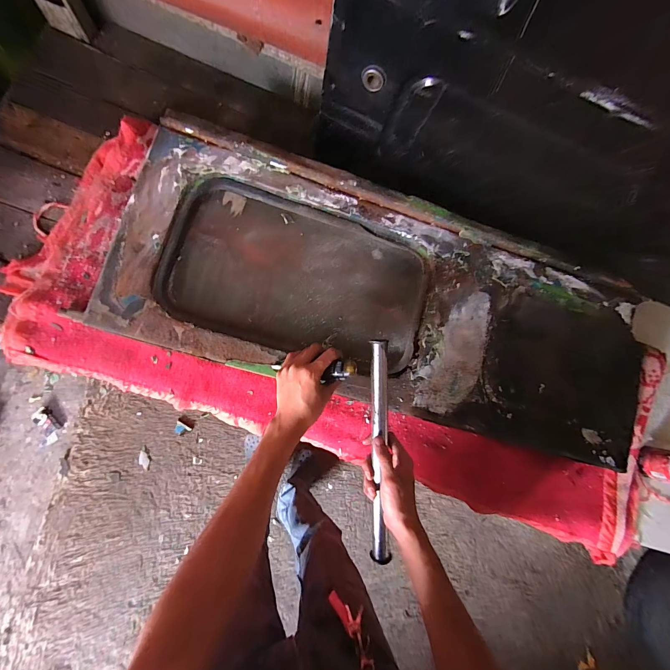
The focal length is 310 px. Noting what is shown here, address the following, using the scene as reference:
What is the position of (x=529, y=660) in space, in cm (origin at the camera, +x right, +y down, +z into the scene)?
(77.3, 129.6, 125.3)

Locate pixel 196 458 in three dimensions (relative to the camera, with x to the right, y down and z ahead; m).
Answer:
(-0.506, 0.450, 1.150)

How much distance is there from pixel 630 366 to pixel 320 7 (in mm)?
828

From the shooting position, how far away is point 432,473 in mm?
617

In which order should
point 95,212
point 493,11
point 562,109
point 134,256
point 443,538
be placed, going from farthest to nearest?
point 443,538 > point 95,212 > point 134,256 > point 562,109 > point 493,11

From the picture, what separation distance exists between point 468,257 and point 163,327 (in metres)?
0.555

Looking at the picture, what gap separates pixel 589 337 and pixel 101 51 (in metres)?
1.109

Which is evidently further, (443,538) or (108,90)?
(443,538)

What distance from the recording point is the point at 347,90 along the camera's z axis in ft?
1.580

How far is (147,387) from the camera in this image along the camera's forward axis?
0.556 metres

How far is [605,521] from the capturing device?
637 mm

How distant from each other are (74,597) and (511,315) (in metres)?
1.537

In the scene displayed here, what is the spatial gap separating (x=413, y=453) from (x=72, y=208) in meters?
0.761

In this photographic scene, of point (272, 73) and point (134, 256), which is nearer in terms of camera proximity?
point (134, 256)

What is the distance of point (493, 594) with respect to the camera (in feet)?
4.090

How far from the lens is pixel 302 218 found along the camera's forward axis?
1.881 ft

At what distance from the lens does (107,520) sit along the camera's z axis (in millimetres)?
1063

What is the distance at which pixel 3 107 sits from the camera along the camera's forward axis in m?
0.568

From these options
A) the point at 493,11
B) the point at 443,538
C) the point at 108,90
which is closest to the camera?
the point at 493,11

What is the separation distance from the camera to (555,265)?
0.622 m

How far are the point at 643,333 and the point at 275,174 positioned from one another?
90.0 cm

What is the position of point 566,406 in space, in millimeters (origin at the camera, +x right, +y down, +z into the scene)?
(440, 136, 599)

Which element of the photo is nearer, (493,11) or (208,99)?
(493,11)
